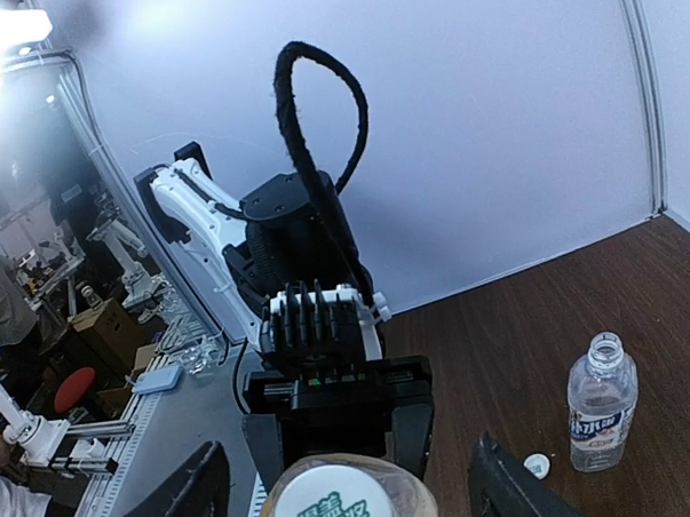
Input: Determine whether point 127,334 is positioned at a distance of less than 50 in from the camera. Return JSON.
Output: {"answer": false}
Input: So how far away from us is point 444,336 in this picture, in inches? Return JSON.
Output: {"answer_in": 24.5}
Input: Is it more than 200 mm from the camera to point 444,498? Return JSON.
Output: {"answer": true}
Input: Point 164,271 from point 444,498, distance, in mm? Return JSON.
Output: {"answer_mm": 664}
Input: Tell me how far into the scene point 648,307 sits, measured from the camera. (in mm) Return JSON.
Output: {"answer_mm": 461}
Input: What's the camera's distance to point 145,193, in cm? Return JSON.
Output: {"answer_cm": 41.1}
